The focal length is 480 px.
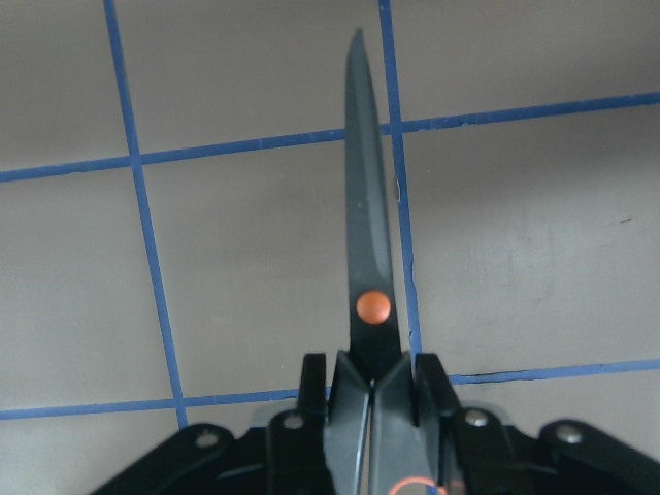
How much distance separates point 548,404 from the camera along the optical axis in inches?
17.39

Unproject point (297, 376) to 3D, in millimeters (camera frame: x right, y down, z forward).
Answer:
(-35, 123, 450)

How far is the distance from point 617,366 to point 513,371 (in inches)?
3.67

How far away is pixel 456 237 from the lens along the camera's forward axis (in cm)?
43.0

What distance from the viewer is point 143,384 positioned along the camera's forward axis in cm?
45.9

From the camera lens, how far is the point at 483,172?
0.42 metres

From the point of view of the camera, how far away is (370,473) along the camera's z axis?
14.6cm

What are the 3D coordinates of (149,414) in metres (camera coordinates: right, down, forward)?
(-0.180, 0.163, 0.463)

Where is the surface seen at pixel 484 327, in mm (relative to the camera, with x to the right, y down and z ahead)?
(137, 74, 437)

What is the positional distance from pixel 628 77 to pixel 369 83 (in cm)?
35.9

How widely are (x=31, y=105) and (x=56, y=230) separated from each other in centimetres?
11.6

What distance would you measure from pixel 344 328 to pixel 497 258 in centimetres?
15.2

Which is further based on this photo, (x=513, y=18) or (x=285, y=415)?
(x=513, y=18)

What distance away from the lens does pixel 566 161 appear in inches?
16.49

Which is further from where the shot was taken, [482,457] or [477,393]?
[477,393]

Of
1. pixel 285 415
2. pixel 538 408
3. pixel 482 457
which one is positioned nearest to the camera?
pixel 482 457

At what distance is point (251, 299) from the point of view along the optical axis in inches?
17.52

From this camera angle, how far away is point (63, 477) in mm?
476

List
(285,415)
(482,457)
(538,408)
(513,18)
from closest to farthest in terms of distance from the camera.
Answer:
1. (482,457)
2. (285,415)
3. (513,18)
4. (538,408)

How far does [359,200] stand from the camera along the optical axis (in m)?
0.15

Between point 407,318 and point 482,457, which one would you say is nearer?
point 482,457

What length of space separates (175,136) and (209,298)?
15.2 centimetres

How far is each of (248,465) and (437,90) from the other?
38.0 centimetres
